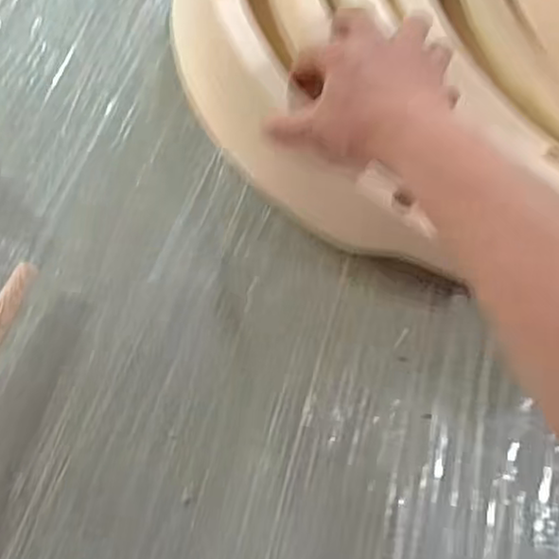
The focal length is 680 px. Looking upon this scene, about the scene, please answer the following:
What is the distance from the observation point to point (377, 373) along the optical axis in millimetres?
487

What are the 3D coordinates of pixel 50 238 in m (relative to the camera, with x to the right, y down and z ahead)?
(-0.171, -0.031, 0.490)

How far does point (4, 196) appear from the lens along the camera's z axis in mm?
497

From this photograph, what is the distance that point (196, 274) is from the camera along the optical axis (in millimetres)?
495

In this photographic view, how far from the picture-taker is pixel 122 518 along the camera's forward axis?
0.430m

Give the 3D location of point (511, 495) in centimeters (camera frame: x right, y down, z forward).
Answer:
(13.7, 12.6, 47.1)

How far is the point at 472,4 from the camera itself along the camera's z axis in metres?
0.524

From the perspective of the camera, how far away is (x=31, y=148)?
1.681 ft

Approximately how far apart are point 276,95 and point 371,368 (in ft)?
0.644

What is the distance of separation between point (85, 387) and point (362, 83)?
0.859ft

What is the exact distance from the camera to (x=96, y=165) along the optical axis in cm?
51.9

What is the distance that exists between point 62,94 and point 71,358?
0.228 meters

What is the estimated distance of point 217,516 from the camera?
0.444 meters

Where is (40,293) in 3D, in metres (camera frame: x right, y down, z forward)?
(-0.170, 0.008, 0.469)

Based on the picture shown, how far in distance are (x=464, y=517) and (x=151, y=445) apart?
0.195 metres

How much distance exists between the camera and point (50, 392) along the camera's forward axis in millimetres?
443

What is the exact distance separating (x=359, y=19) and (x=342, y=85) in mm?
68

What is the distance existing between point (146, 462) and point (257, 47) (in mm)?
287
